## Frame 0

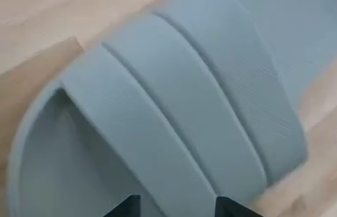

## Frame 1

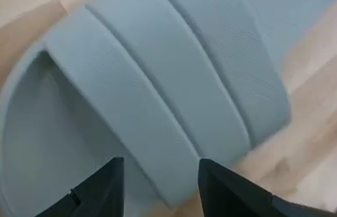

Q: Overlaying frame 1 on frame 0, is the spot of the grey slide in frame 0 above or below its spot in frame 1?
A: below
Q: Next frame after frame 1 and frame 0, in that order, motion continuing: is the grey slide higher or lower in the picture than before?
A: lower
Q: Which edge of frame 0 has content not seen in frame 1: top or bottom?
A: top
